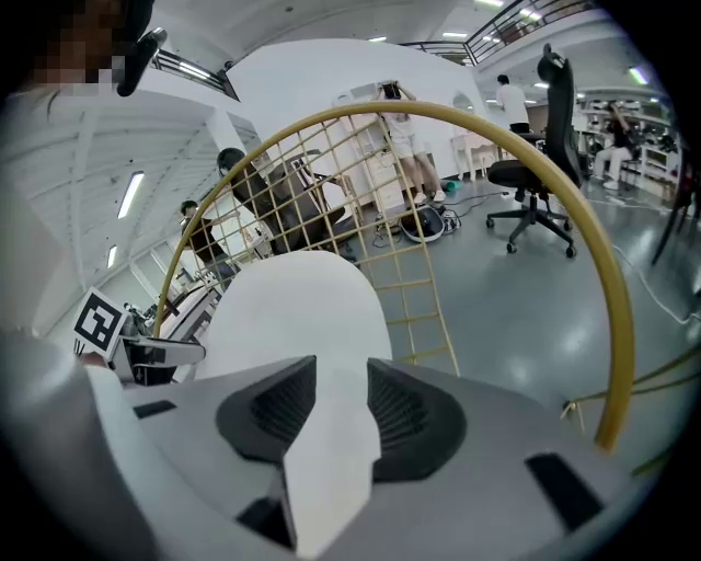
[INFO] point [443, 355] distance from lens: 20.2 inches
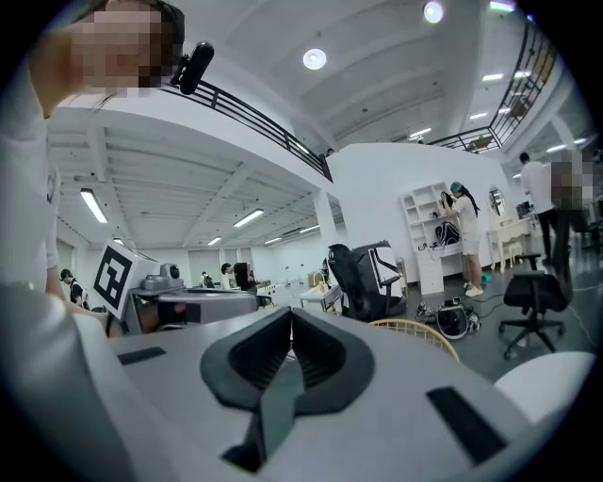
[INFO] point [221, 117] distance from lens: 45.2 inches
